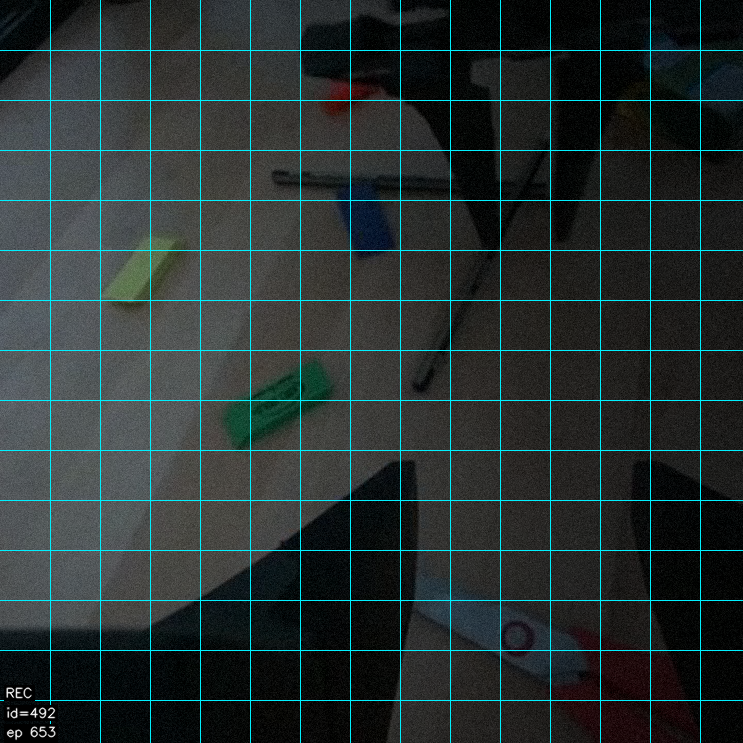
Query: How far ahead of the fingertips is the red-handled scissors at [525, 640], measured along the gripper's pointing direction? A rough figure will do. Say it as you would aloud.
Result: eight centimetres
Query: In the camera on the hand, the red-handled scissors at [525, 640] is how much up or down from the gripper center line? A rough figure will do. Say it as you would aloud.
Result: ten centimetres down
